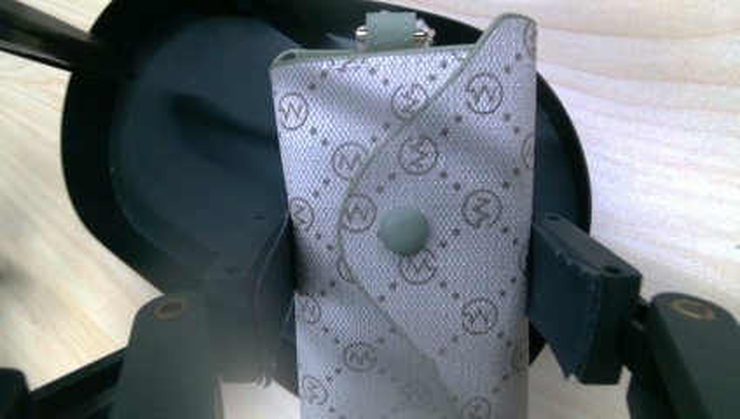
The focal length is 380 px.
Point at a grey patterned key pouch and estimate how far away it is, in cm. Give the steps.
Location: (407, 121)
Opposite edges: (292, 217), (529, 217)
Size in the image = 529 - 292 = 237 px
Physical size ~ 5.0 cm
Depth = focal length * physical size / size in the image = 380 * 5.0 / 237 = 8.0 cm
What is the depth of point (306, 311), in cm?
8.7
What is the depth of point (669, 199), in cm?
12.4
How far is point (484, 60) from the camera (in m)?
0.069
